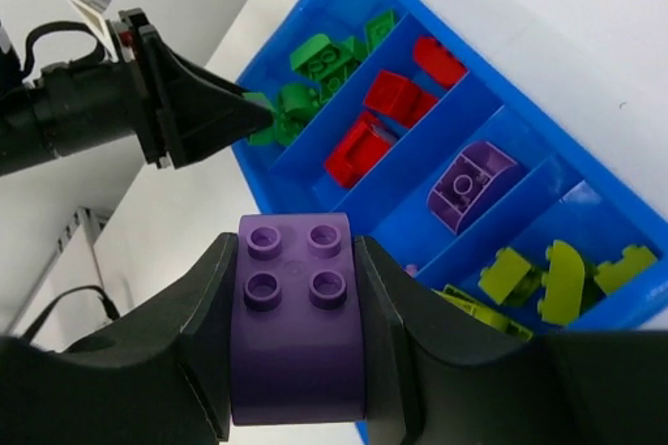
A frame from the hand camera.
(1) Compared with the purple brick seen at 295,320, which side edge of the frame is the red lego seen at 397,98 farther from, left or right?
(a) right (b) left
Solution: (b)
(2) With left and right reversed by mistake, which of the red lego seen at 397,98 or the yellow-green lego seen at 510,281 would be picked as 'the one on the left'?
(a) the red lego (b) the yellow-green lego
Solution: (b)
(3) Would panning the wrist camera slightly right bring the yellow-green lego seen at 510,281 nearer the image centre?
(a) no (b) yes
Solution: (b)
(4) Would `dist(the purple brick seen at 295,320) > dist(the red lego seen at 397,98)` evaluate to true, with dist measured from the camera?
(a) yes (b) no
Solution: (b)
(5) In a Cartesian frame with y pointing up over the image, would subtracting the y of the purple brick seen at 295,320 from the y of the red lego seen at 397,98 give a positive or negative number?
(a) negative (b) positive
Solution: (b)
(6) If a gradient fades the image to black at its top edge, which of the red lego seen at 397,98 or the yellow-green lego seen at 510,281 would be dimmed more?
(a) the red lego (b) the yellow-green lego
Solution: (a)
